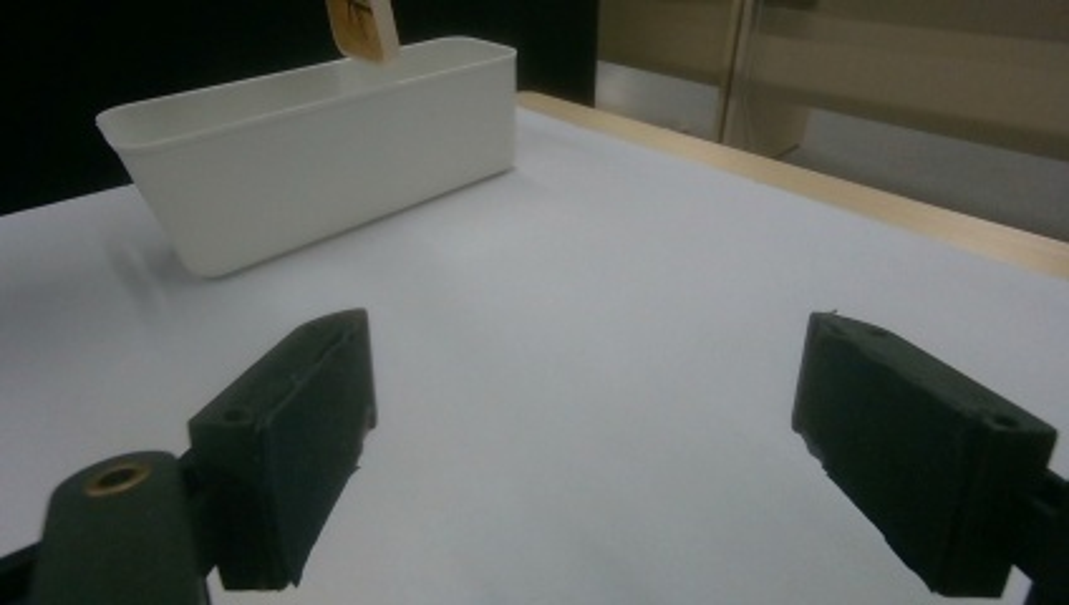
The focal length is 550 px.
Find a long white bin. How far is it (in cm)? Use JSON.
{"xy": [273, 157], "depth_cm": 33.9}
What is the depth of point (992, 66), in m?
1.249
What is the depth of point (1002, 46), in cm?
122.2
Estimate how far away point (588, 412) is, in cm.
25.4
